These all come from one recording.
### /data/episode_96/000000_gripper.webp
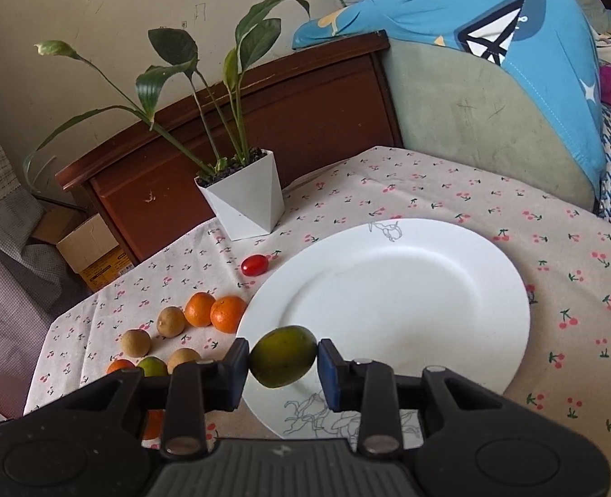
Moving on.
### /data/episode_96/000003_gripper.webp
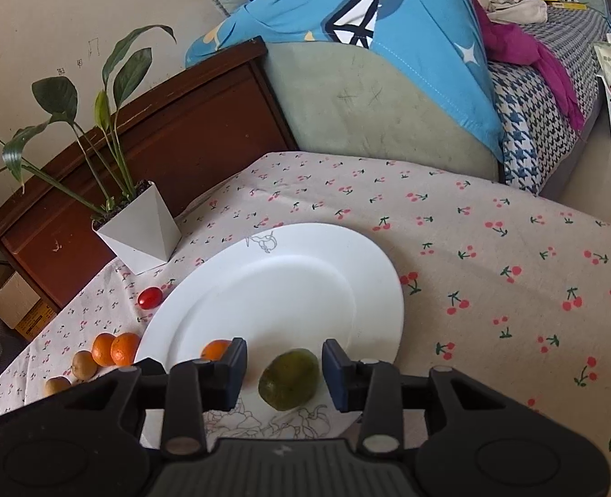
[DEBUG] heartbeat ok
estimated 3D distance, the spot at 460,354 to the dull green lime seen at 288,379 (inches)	3.7
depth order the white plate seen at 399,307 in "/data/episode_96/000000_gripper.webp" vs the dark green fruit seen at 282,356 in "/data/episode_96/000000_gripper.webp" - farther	white plate
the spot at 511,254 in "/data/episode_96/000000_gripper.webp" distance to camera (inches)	9.0
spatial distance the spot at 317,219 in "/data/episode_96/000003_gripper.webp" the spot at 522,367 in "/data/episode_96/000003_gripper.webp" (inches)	8.5
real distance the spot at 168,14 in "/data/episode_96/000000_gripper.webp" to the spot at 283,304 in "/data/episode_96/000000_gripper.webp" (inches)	30.0
